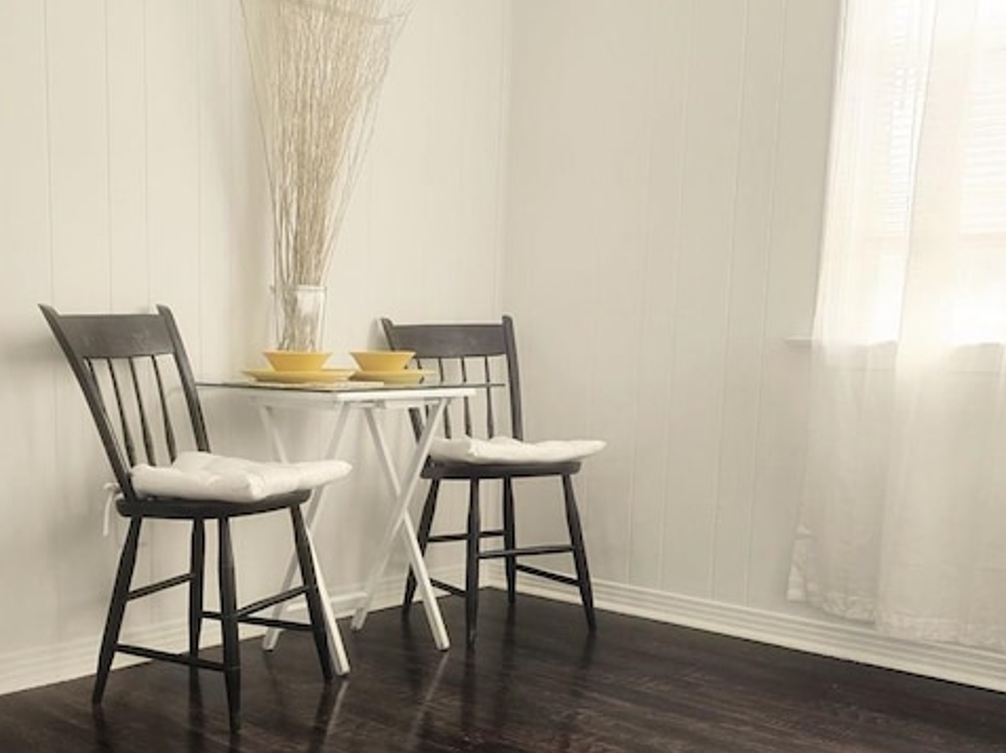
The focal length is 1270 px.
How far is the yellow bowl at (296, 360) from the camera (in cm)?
314.8
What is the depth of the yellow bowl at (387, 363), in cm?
327.7
